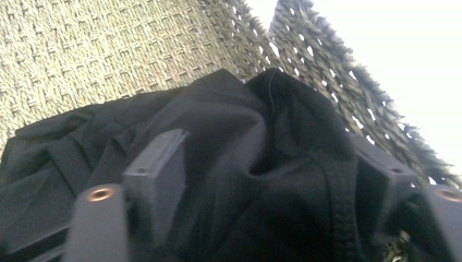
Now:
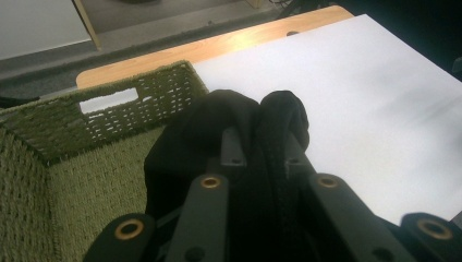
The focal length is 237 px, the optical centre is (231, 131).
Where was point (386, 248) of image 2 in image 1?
on the gripper
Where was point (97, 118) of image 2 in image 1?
out of view
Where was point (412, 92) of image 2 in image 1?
out of view
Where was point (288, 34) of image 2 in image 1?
out of view
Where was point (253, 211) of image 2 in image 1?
moved
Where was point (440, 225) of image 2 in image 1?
on the gripper
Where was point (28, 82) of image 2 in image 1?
out of view
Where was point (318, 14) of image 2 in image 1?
out of view
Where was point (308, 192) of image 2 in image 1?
on the gripper
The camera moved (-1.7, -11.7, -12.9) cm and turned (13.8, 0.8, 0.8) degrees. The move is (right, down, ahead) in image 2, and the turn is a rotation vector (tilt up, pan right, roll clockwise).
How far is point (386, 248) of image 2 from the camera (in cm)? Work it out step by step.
Same point in image 1: it moves with the camera, so can't triangulate
Depth ≈ 4.8 cm
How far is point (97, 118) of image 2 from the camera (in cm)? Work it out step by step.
Same point in image 1: out of view, so can't triangulate
Depth ≈ 35.6 cm
